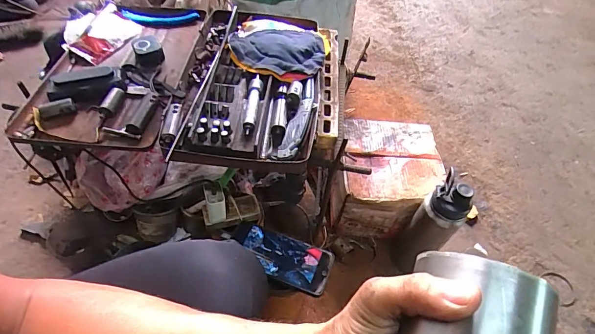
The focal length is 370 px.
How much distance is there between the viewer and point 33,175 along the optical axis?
0.880 m

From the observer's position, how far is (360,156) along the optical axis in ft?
2.606

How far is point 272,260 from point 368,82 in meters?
0.807

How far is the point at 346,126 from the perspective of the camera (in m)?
0.833

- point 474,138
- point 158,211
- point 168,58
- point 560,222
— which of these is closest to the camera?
point 168,58

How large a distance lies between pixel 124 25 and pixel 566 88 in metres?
1.389

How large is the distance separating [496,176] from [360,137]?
46.5 centimetres

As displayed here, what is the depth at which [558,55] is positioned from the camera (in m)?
1.378

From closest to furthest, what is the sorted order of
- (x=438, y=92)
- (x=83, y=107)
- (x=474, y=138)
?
(x=83, y=107) → (x=474, y=138) → (x=438, y=92)

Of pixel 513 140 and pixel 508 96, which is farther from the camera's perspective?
pixel 508 96

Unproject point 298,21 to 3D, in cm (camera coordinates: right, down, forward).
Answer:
(0.1, -27.7, 69.6)

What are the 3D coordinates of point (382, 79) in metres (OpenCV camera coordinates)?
(0.289, -0.298, 1.253)

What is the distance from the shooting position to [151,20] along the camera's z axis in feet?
2.314

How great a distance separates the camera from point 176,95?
1.811 ft

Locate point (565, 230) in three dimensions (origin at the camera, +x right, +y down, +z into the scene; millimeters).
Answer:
(669, 159, 918)

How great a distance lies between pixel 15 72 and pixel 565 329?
1.622m

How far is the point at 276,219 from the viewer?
0.719 metres

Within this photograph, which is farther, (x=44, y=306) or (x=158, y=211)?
(x=158, y=211)

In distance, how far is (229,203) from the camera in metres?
0.644

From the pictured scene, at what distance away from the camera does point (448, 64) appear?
1307 millimetres

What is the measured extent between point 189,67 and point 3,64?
922 millimetres

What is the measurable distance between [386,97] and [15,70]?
117.3 cm

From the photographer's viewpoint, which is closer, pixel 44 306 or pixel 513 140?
pixel 44 306
